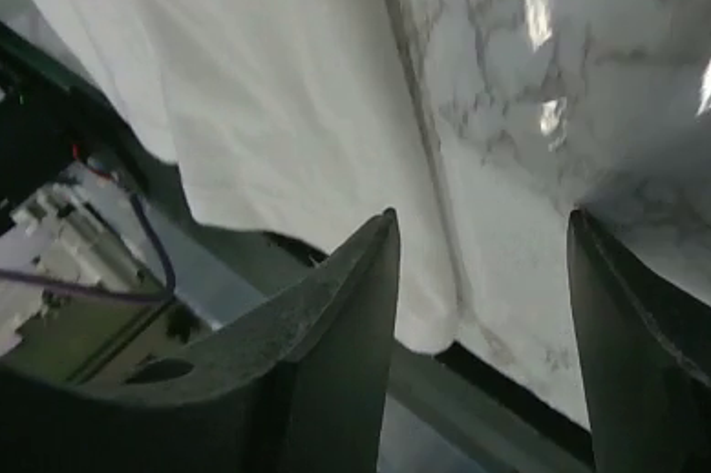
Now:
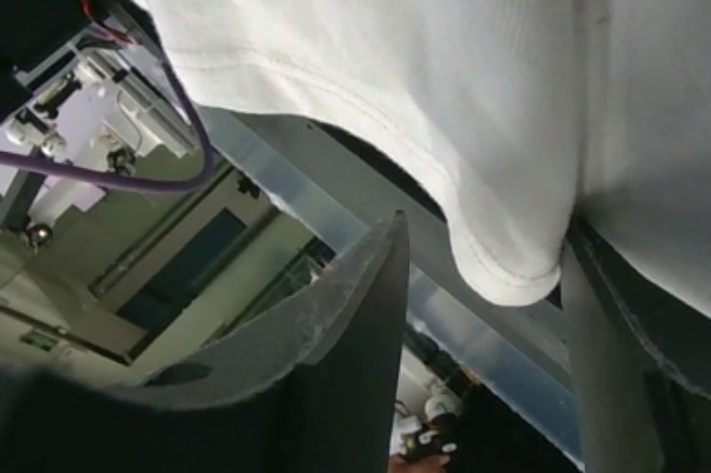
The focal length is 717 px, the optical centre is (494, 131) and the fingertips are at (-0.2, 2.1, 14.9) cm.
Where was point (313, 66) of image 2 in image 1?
[285, 195]
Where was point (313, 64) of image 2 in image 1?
[285, 194]
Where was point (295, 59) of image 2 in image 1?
[272, 191]
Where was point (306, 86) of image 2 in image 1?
[277, 209]
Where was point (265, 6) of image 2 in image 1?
[256, 157]
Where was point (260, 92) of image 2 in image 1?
[244, 213]
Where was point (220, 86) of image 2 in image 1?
[217, 209]
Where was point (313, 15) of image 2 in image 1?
[289, 162]
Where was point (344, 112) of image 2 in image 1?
[303, 226]
